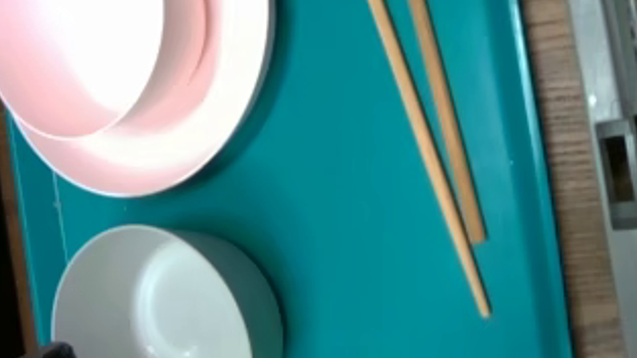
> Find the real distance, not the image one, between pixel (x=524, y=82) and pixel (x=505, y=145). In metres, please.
0.030
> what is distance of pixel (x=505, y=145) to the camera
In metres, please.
0.278
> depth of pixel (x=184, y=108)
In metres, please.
0.338
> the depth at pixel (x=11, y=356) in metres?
0.431
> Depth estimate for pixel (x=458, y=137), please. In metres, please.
0.286
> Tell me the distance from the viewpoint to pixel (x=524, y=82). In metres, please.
0.261
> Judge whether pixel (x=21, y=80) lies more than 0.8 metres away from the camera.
no
